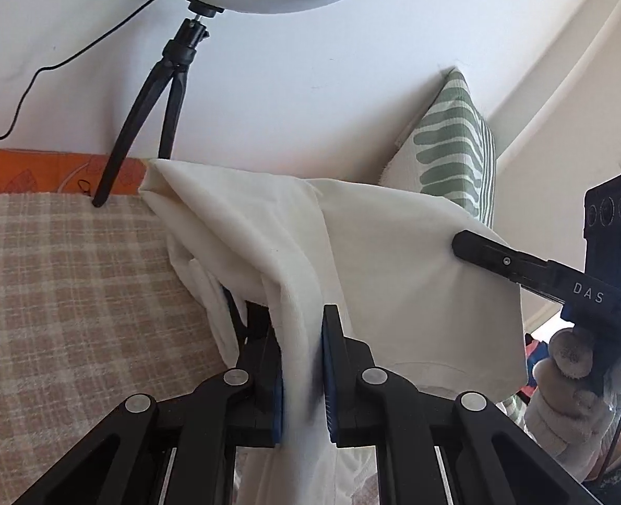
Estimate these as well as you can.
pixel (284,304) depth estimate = 11 centimetres
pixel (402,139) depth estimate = 71 centimetres
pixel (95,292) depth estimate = 22 centimetres
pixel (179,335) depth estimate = 25 centimetres
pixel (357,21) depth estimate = 38 centimetres
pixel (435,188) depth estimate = 66 centimetres
